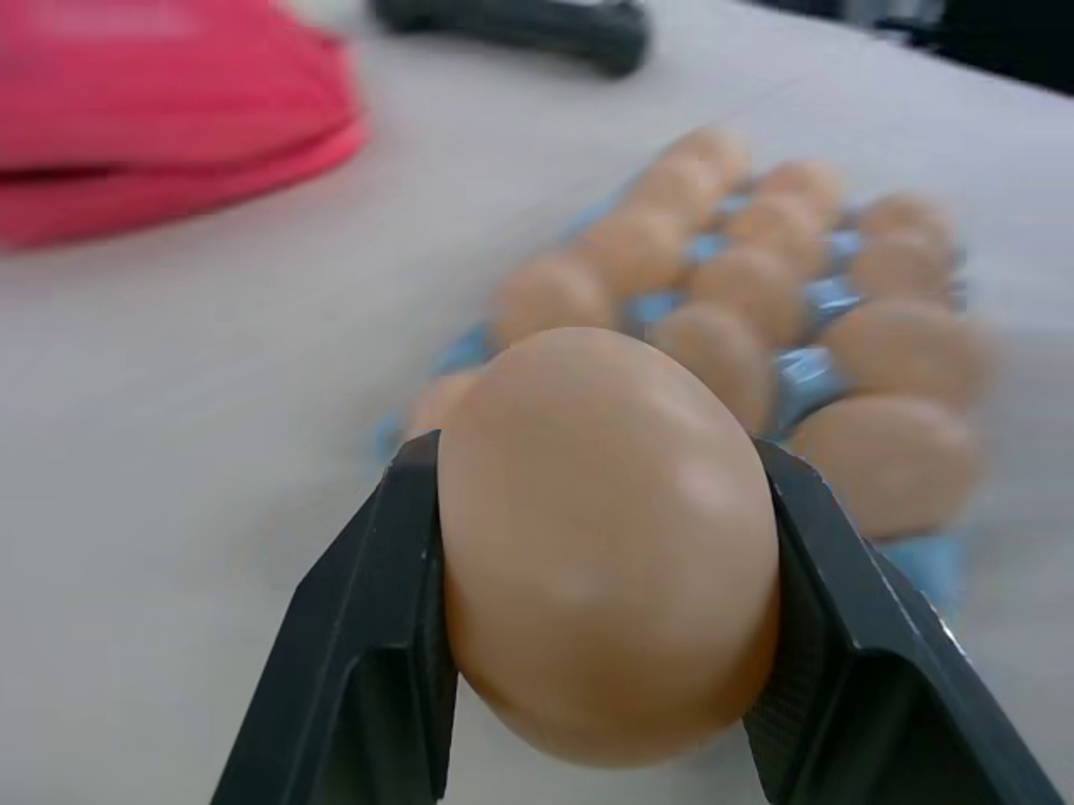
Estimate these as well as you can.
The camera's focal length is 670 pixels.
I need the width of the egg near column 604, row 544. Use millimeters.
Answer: 34 mm
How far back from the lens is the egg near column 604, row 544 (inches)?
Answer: 2.5 in
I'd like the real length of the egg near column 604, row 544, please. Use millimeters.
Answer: 48 mm
